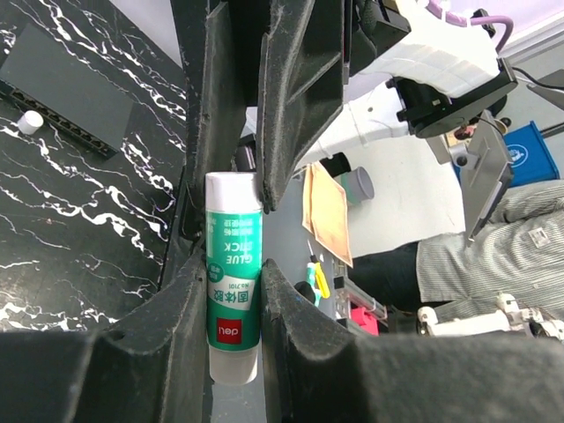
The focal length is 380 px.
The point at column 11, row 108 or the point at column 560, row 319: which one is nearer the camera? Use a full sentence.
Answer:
Between the point at column 11, row 108 and the point at column 560, row 319, the one closer to the camera is the point at column 11, row 108.
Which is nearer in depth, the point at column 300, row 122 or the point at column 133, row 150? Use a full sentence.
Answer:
Of the point at column 133, row 150 and the point at column 300, row 122, the one nearer the lens is the point at column 300, row 122.
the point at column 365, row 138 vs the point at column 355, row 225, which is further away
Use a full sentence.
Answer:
Between the point at column 365, row 138 and the point at column 355, row 225, the object deeper in the scene is the point at column 355, row 225.
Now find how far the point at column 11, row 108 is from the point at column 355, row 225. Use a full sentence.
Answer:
The real-world distance between the point at column 355, row 225 and the point at column 11, row 108 is approximately 266.8 centimetres.
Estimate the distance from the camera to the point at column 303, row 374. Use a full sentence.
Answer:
The point at column 303, row 374 appears at a camera distance of 5.5 centimetres.
